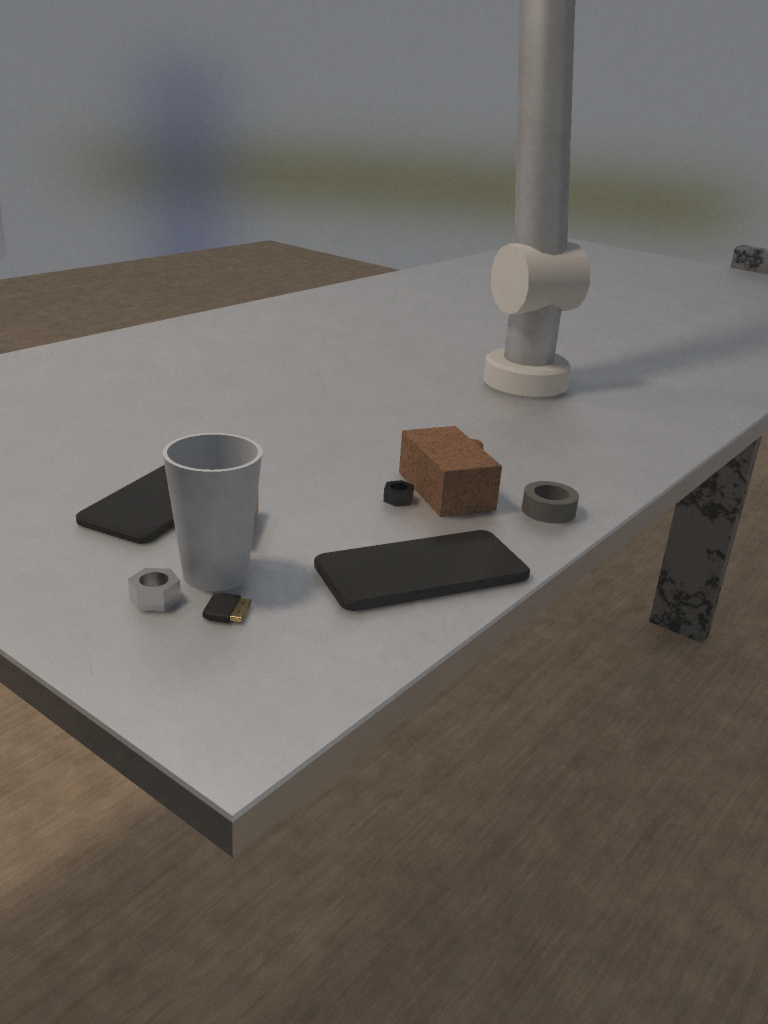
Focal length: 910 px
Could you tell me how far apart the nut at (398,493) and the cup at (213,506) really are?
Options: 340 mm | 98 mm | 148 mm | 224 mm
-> 224 mm
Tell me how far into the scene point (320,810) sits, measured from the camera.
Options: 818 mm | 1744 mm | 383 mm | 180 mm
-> 1744 mm
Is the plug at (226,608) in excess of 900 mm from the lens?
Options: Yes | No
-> No
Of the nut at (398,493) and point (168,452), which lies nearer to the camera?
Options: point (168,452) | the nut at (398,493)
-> point (168,452)
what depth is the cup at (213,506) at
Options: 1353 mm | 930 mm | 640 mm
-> 640 mm
